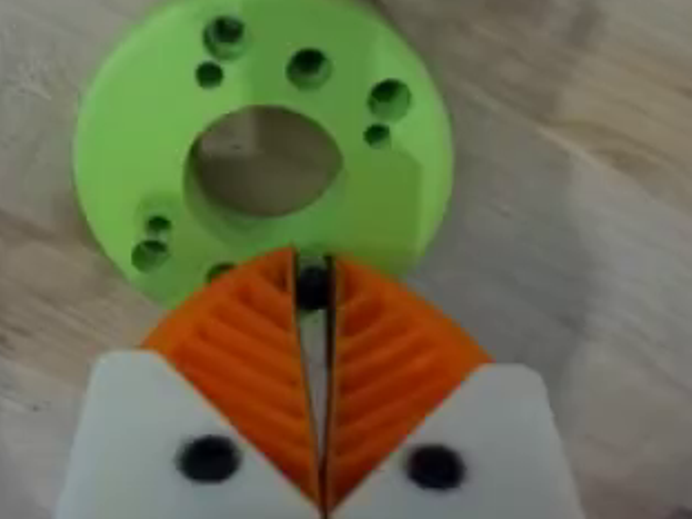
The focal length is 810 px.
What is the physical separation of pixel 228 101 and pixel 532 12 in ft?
0.249

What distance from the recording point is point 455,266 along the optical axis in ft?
0.752

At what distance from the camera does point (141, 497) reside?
0.137 metres

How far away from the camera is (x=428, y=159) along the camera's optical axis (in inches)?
7.44

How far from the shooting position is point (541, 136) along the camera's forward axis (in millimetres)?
211

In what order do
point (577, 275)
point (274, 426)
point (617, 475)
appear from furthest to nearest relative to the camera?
point (617, 475) → point (577, 275) → point (274, 426)

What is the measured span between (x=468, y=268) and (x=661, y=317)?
0.205ft

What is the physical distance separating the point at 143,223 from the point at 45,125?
3.6 centimetres

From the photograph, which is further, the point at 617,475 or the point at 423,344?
the point at 617,475

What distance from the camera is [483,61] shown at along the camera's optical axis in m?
0.199

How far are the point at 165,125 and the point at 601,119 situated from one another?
11.0 cm

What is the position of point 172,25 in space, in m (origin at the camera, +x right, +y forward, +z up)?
(-0.037, 0.169, 0.049)

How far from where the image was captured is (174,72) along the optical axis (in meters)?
0.174

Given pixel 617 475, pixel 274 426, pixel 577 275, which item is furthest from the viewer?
pixel 617 475

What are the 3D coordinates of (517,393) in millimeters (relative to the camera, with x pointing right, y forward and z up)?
(34, 162, -26)

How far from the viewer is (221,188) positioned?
8.17 inches

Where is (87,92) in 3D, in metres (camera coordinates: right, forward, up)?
(-0.057, 0.177, 0.037)

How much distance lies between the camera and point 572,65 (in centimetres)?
20.2

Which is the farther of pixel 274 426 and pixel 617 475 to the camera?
pixel 617 475

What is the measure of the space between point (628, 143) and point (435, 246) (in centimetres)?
5.7

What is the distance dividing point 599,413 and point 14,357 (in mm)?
180

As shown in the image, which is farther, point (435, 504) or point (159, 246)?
point (159, 246)

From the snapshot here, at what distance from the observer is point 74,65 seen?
0.191 metres
